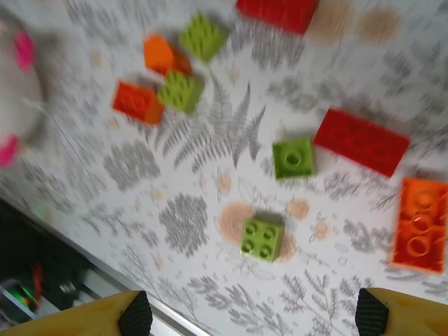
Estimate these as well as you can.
Q: Is the green brick at (293,154) on the left or right of the gripper as seen in the photo? Answer in JSON.
A: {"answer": "right"}
Q: How far to the left or right of where the gripper is pointing is the green lego at (262,236), in millimeters? Answer in JSON. Positive means left.
A: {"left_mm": -10}
Q: How far is it, along the gripper's heading, from the fingertips to the orange lego at (424,207), in millimeters? Answer in JSON.
A: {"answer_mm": 119}
Q: Lateral offset, tool tip to the orange lego at (424,207), in millimeters? Answer in JSON. Count left as positive.
A: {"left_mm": -124}
Q: What distance along the pointing axis separates the jaws from the green brick at (293,154), in millimeters? Answer in JSON.
A: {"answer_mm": 165}
Q: How far in front of the end effector tip, along its axis, is the green lego at (262,236), in millimeters? Answer in JSON.
A: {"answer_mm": 145}
